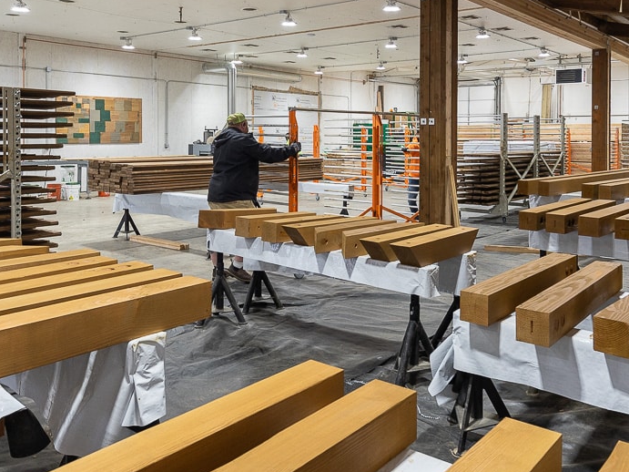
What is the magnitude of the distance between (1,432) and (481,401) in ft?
7.37

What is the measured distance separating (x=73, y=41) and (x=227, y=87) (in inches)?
200

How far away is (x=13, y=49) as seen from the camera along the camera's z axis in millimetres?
14315

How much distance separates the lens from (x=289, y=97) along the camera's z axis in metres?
21.2

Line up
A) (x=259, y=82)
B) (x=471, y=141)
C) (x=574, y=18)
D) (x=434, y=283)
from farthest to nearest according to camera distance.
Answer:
(x=259, y=82), (x=471, y=141), (x=574, y=18), (x=434, y=283)

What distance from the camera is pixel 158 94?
17.5 m

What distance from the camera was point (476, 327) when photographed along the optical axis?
8.06 feet

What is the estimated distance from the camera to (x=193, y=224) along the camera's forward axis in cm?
1064

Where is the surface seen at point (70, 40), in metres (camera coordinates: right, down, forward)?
(-6.05, -4.84, 15.28)

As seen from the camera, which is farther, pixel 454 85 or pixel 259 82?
pixel 259 82

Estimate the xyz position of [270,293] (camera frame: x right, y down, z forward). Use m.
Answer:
(-0.40, 0.52, 5.74)

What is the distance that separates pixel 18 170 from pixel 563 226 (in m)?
3.78

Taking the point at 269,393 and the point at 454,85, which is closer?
the point at 269,393

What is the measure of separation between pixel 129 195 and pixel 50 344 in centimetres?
768

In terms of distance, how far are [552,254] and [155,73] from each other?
52.7 feet

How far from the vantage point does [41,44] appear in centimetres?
1485

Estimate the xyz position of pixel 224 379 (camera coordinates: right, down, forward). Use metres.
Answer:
(-0.59, 0.93, 4.12)

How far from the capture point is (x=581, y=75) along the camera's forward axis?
16395mm

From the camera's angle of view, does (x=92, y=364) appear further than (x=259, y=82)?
No

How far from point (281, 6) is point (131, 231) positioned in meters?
4.97

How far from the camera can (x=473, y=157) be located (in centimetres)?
1170

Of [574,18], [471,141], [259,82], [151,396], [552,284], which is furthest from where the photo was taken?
[259,82]

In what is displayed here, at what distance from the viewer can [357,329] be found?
516 centimetres
